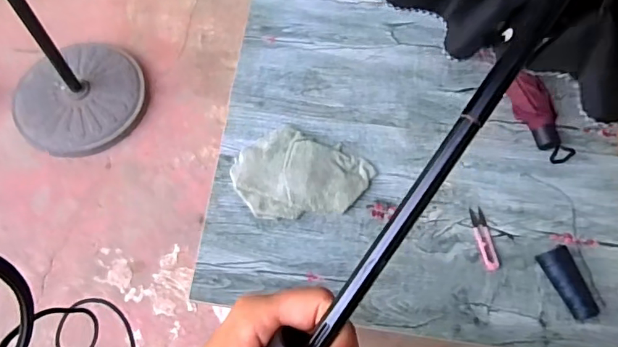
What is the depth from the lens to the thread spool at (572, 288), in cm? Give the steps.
Opposite edges: (549, 249), (589, 320)
Real span across the view ≈ 12.3 cm
Apparent span = sqrt((589 - 549)^2 + (320 - 249)^2) = 81 px
Focal length ≈ 480 px
Distance = focal length * real span / apparent span = 480 * 12.3 / 81 = 72.9 cm
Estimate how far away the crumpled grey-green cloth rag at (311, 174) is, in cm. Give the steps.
Opposite edges: (229, 174), (375, 174)
Real span across the view ≈ 24.5 cm
Apparent span = 375 - 229 = 146 px
Distance = focal length * real span / apparent span = 480 * 24.5 / 146 = 80.5 cm
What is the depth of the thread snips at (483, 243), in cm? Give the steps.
Opposite edges: (472, 208), (494, 271)
Real span across the view ≈ 10.7 cm
Apparent span = sqrt((494 - 472)^2 + (271 - 208)^2) = 67 px
Distance = focal length * real span / apparent span = 480 * 10.7 / 67 = 76.7 cm
